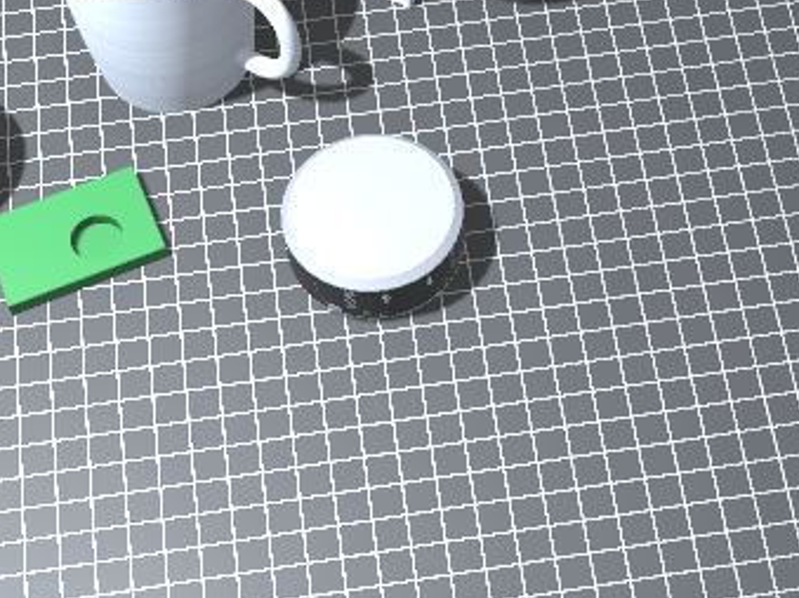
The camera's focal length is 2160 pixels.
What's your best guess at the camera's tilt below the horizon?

62°

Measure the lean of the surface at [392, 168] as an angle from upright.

90°

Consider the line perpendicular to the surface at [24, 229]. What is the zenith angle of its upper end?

0°

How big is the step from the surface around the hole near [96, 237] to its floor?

0.8 centimetres

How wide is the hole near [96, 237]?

2.5 centimetres

